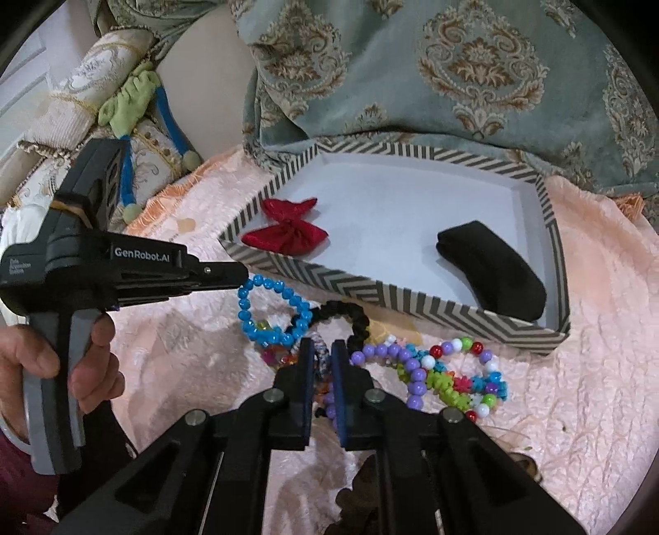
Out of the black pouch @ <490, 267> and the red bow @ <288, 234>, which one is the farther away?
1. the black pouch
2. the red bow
2.
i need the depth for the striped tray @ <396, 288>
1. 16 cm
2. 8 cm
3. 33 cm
1.
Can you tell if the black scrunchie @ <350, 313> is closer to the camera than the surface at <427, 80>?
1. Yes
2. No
1.
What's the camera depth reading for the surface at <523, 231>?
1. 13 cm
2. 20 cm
2.
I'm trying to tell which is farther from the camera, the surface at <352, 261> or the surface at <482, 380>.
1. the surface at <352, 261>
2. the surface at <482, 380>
1.
